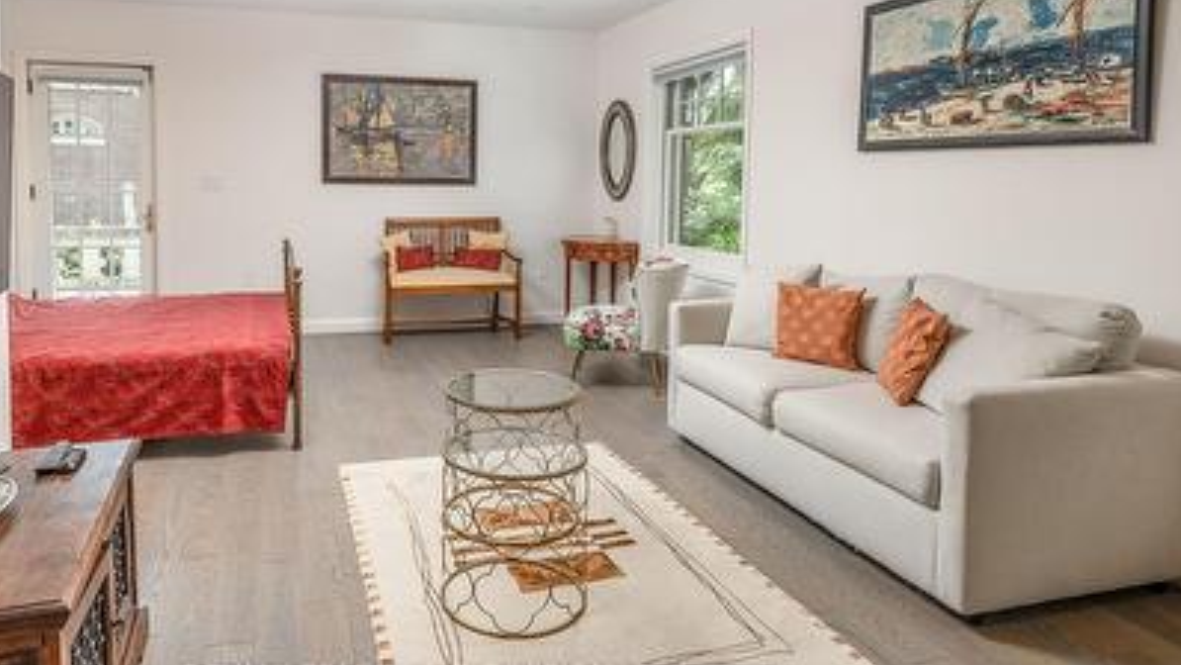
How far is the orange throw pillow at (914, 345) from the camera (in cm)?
276.6
